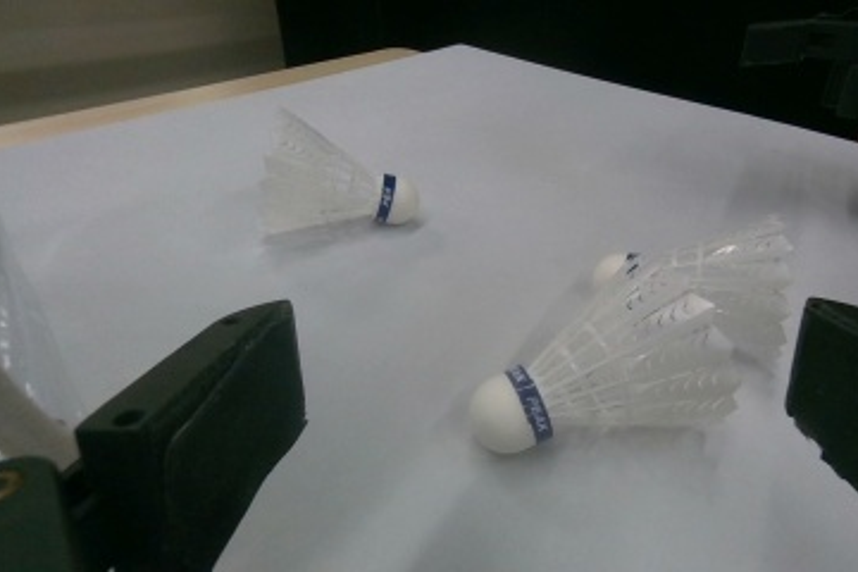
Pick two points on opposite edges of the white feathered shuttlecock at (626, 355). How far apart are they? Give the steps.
Physical size ≈ 4.9 cm
Endpoints: (615, 280), (638, 426)
Size in pixels = √((638 - 615)² + (426 - 280)²) = 148 px
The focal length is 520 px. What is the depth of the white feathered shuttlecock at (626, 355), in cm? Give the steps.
Depth = focal length × physical size / size in pixels = 520 × 4.9 / 148 = 17.2 cm
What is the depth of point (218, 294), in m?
0.23
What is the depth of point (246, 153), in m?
0.34
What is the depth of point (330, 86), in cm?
46.2
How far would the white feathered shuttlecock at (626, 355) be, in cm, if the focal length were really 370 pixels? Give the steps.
Depth = focal length × physical size / size in pixels = 370 × 4.9 / 148 = 12.3 cm
